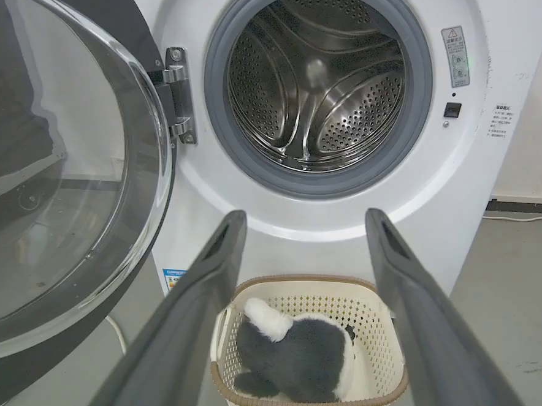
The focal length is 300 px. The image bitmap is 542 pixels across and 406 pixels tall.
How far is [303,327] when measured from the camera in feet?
1.70

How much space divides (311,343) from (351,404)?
119 millimetres

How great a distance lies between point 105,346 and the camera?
655 mm

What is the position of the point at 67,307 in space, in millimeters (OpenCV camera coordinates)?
(-186, 96, 294)

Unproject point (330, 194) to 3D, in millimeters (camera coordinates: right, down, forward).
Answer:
(104, -14, 518)

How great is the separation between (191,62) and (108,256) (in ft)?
0.94

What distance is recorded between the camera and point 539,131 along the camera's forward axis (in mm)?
863

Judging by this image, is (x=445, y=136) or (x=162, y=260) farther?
(x=162, y=260)

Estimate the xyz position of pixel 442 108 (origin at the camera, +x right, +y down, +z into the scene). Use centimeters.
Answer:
(25.6, -14.4, 41.6)

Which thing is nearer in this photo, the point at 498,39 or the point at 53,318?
the point at 53,318

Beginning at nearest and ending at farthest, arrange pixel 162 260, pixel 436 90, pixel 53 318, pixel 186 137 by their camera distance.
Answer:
pixel 53 318, pixel 436 90, pixel 186 137, pixel 162 260

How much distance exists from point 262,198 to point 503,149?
1.313 feet

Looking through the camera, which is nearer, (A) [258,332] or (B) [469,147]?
(B) [469,147]

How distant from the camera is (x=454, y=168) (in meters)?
0.44

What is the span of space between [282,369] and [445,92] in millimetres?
504

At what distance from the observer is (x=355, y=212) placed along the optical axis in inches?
20.65

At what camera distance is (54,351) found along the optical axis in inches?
13.55

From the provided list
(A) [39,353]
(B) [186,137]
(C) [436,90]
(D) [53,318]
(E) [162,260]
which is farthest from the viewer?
(E) [162,260]

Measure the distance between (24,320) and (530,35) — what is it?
639 millimetres

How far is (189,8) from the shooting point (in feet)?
1.35

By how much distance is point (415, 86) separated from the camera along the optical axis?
1.337 feet

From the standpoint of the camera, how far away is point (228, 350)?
0.52 meters

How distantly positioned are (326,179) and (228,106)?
7.94 inches
